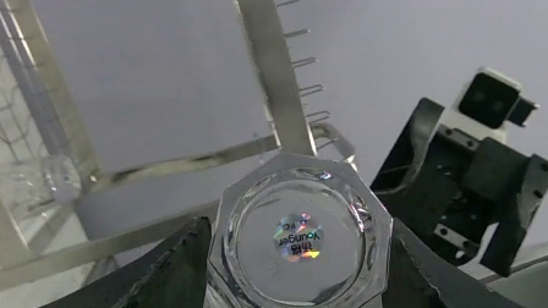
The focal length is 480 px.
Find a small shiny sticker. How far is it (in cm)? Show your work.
Location: (299, 237)
Edges: (274, 237), (322, 237)
Apparent span = 322 - 274 = 48 px
Actual span ≈ 1.2 cm
Distance = focal length * actual span / apparent span = 480 * 1.2 / 48 = 12.0 cm
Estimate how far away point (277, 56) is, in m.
0.446
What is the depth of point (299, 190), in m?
0.129
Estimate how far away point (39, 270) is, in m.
0.461
